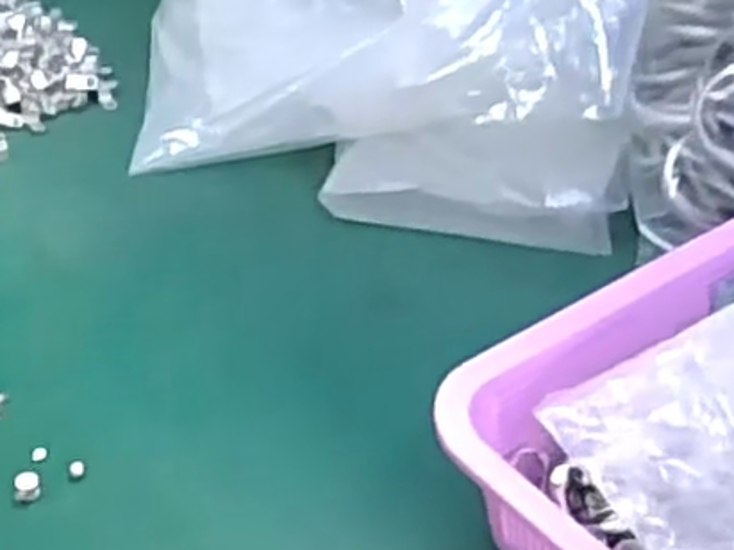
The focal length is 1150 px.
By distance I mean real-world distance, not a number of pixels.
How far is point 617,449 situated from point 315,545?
13.0 centimetres

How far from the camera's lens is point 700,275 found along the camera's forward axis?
1.756ft

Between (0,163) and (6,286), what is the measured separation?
0.435 ft

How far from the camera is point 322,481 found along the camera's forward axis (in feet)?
1.695

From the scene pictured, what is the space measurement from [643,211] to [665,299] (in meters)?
0.153

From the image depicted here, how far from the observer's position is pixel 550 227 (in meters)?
0.658

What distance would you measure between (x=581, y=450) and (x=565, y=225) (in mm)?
215

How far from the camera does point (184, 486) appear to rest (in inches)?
20.25

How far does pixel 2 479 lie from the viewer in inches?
19.94

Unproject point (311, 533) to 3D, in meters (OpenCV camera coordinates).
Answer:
(-0.024, 0.111, 0.498)

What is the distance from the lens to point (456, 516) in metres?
0.506

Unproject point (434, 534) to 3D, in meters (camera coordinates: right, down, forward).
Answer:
(0.028, 0.111, 0.500)

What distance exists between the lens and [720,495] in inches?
17.63

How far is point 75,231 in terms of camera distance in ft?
2.154

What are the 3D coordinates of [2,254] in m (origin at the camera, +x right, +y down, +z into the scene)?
(-0.209, -0.012, 0.638)

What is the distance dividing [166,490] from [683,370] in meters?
0.223

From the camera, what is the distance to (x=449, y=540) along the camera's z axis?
498 mm

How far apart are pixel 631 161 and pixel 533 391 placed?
260 millimetres
